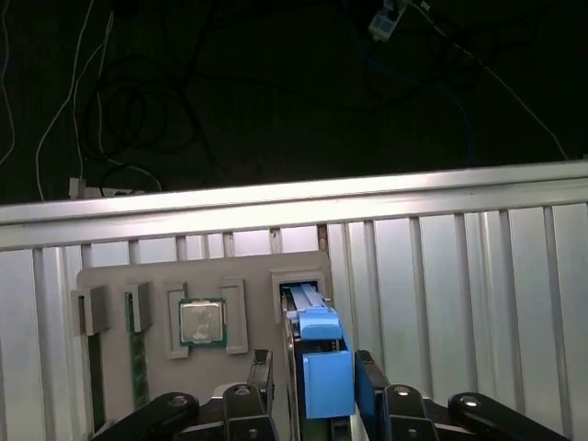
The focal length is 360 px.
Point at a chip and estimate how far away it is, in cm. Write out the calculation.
Pixel: (200, 322)
Opposite edges: (201, 299), (203, 345)
Span in pixels = sqrt((203 - 201)^2 + (345 - 299)^2) = 46 px
Actual span: about 3.6 cm
Distance = focal length * actual span / span in pixels = 360 * 3.6 / 46 = 28.2 cm
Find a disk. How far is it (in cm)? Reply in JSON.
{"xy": [317, 325], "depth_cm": 14.5}
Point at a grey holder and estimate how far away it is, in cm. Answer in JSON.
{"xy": [120, 280], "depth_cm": 29.2}
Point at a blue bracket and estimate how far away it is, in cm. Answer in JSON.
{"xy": [328, 380], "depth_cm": 14.7}
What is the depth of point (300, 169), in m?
1.14
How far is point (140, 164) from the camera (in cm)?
112.8
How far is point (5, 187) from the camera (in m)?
1.13
